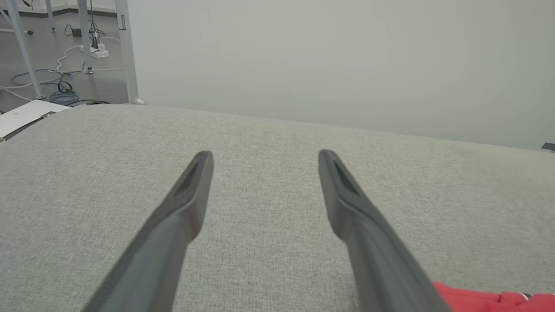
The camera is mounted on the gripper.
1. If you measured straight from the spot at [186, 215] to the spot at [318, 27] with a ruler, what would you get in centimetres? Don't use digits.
Sixty-one centimetres.
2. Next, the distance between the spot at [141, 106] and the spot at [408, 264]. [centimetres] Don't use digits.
Forty-nine centimetres.
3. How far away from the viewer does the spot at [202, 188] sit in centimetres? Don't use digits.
Nine centimetres.
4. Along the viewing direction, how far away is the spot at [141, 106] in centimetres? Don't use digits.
Forty-six centimetres.
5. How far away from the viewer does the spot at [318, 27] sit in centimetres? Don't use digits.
Fifty-nine centimetres.
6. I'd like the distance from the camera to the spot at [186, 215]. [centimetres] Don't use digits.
Eight centimetres.
